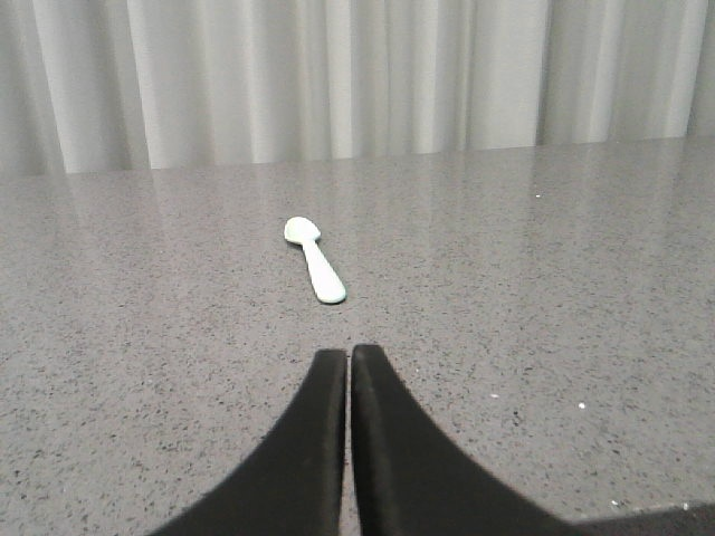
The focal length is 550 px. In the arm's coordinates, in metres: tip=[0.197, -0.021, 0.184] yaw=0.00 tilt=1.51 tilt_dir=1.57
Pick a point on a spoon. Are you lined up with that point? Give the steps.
Spoon: at (302, 231)
Spot straight below the gripper: below the picture
Gap right in the picture: about -0.036 m
Gap up in the picture: about 0.364 m
Picture right, in the arm's axes = (cos(yaw), sin(yaw)) = (cos(0.00), sin(0.00)) = (1.000, 0.000)
Picture up, in the arm's axes = (-sin(yaw), cos(yaw)) = (0.000, 1.000)
Move = gap right * picture right + gap up * picture up = -0.036 * (1.000, 0.000) + 0.364 * (0.000, 1.000) = (-0.036, 0.364) m
Goal = tip + move = (0.197, -0.021) + (-0.036, 0.364) = (0.161, 0.343) m
Distance to move = sqrt((-0.036)^2 + 0.364^2) = 0.366 m
Lined up (within 0.02 m)? 0.366 >= 0.02, so no
